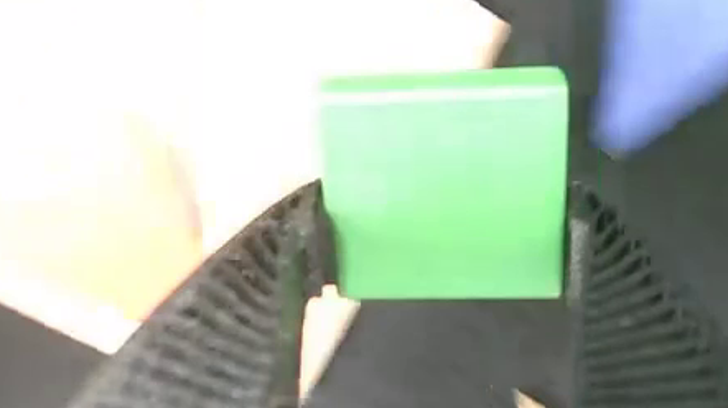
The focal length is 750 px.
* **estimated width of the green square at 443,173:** 0.040 metres
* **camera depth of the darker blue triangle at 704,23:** 0.173 metres
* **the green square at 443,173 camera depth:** 0.121 metres
